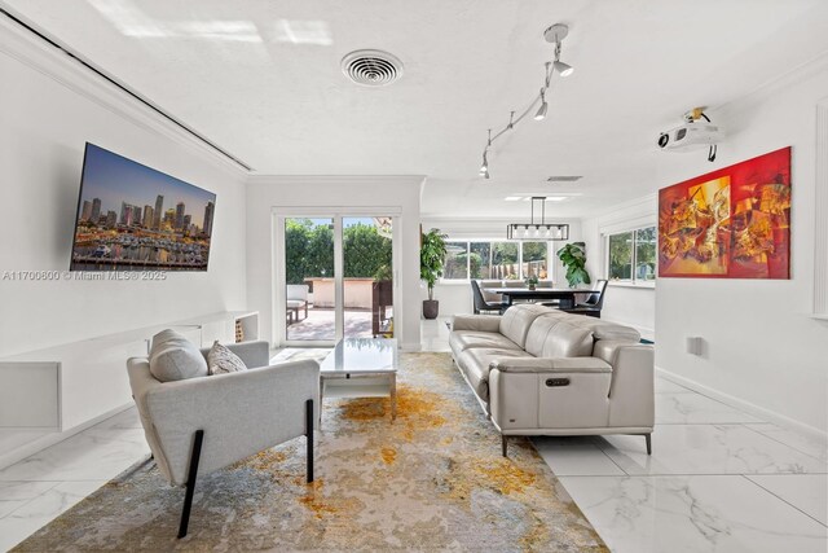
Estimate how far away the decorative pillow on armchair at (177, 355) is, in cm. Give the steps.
Edge pixels: (147, 359), (205, 359)
Actual span: about 28.0 cm
Span in pixels = 205 - 147 = 58 px
Focal length: about 400 px
Distance from the camera = focal length * actual span / span in pixels = 400 * 28.0 / 58 = 193.1 cm
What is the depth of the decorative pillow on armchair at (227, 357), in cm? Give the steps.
Edge pixels: (207, 367), (247, 367)
Actual span: about 22.3 cm
Span in pixels = 247 - 207 = 40 px
Distance from the camera = focal length * actual span / span in pixels = 400 * 22.3 / 40 = 223.0 cm
